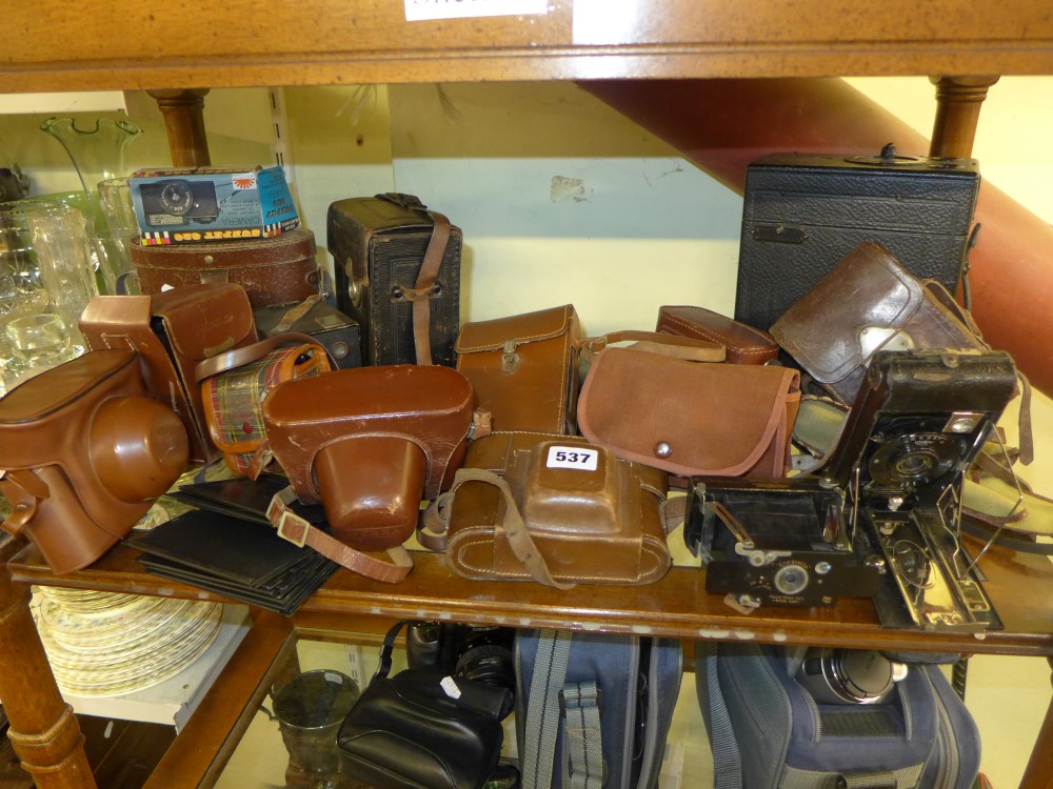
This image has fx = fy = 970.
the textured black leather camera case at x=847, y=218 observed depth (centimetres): 80.6
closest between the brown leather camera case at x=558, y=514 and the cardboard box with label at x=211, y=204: brown leather camera case
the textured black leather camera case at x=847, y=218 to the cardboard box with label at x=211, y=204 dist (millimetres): 562
